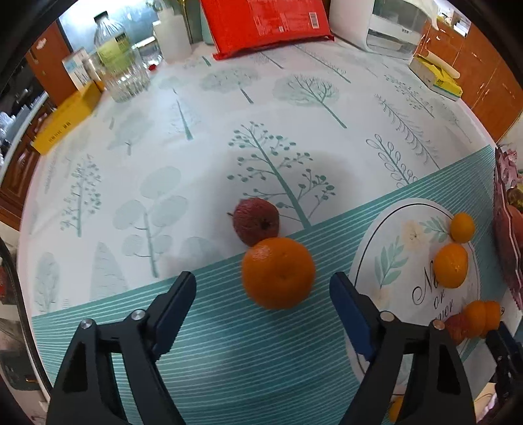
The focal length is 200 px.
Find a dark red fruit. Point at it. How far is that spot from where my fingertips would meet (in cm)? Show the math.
Where the fingertips would meet: at (259, 274), depth: about 13.1 cm
Dark red fruit: at (255, 217), depth: about 12.6 cm
Ahead = object depth - fingertip depth = 12.6 - 13.1 = -0.5 cm
Right of the fingertips: about -0.3 cm
Down from the fingertips: about -3.7 cm
Distance = sqrt(ahead^2 + right^2 + down^2) = sqrt((-0.5)^2 + (-0.3)^2 + (-3.7)^2) = 3.7 cm
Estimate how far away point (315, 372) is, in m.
0.11
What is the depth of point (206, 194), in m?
0.17
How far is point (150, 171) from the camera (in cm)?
17.7
